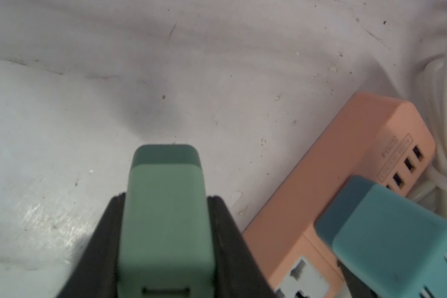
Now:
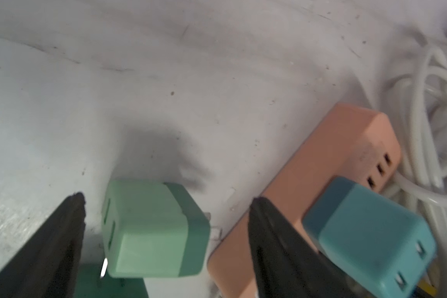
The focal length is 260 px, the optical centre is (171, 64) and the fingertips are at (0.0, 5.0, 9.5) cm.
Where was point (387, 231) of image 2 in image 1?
[411, 239]
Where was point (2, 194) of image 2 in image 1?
out of view
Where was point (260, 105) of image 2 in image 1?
[264, 102]
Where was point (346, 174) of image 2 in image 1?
[365, 172]
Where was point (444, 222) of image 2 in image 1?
out of view
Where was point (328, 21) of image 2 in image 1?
[339, 3]
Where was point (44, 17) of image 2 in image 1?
[22, 31]
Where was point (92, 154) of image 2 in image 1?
[84, 164]
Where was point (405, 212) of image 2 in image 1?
[432, 217]
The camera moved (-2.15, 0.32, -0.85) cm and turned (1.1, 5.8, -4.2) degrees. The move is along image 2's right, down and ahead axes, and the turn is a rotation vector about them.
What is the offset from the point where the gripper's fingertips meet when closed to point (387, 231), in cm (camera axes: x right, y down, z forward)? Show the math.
In image 1: (411, 239)
Lens distortion: small
Without the rotation = (411, 239) rotated by (-1.1, -5.8, 4.2) degrees = (357, 247)
Shift in x = 357 - 387 = -30 px
Pixels from centre = 357 - 171 = 186 px
Depth = (focal length · move right - pixels from centre · move ahead) / shift = (260 · (-2.15) - 186 · (-0.85)) / (-30) = (-559 - (-158.1)) / (-30) = -400.9 / (-30) = 13.4 cm
Right of the camera ≈ 11.2 cm
Down from the camera ≈ 8.1 cm
Offset = (right, down, depth) - fingertips = (11.2, 8.1, 13.4) - (0.0, 5.0, 9.5) = (11.2, 3.1, 3.9) cm
Would the fingertips close on that exact spot? no
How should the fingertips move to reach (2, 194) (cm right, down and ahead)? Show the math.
In image 1: out of view, so can't triangulate
Depth by eye ≈ 12.8 cm
Right of the camera ≈ -8.3 cm
Down from the camera ≈ 6.0 cm
Offset = (right, down, depth) - fingertips = (-8.3, 6.0, 12.8) - (0.0, 5.0, 9.5) = (-8.3, 1.0, 3.3) cm
Would the fingertips close on that exact spot? no
